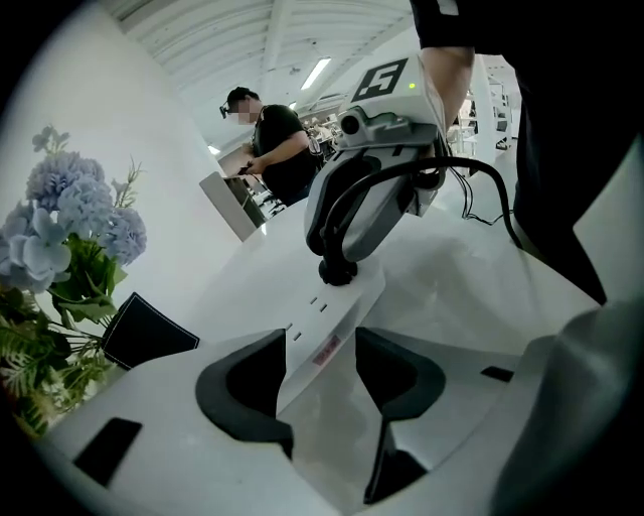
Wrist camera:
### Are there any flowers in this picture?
Yes, there are.

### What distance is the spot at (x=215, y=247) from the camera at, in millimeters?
around 604 millimetres

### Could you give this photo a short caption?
Someone holds a gray and white device over a white table while another person stands in the background.

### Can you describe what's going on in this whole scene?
In a bright white room, a dark-clothed person reaches in to hold a gray and white device with a black cable above a white surface. The gripper's black-padded jaws are open in the foreground, with bluish-purple blooms and green leaves at the left. Farther back, someone in a black T-shirt and cap stands looking down toward their hands.

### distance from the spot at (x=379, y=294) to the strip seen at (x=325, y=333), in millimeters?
around 67 millimetres

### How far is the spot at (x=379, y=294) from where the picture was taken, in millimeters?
around 142 millimetres

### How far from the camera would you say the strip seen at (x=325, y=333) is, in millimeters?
around 107 millimetres

